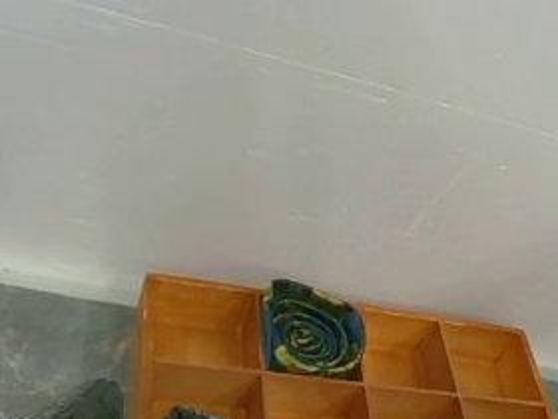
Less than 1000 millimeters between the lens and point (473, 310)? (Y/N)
Y.
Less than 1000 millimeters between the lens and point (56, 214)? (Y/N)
Y.
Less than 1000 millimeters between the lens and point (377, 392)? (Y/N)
Y.
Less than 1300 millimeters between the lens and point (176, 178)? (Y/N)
Y.
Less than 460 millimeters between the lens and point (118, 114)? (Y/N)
N.
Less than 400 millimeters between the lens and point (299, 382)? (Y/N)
N.
